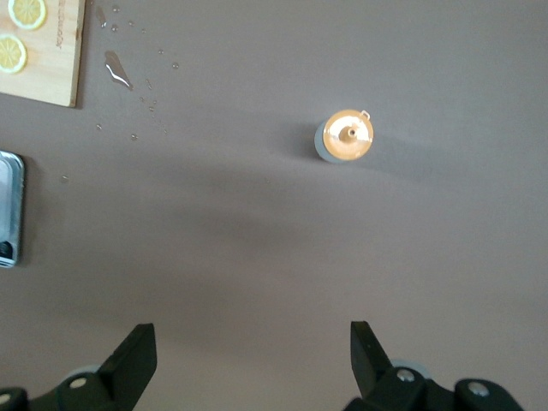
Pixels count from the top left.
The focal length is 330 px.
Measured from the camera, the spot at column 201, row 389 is 60.4 centimetres away.
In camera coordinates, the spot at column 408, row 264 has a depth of 52.2 centimetres.
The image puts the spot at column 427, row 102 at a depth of 48.0 centimetres.
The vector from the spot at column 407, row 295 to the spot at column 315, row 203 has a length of 21.0 centimetres.
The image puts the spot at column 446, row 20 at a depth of 46.0 centimetres.
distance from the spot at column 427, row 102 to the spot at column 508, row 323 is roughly 36.9 centimetres
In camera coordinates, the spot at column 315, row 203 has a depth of 52.4 centimetres.
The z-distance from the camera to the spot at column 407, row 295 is 53.0 centimetres.
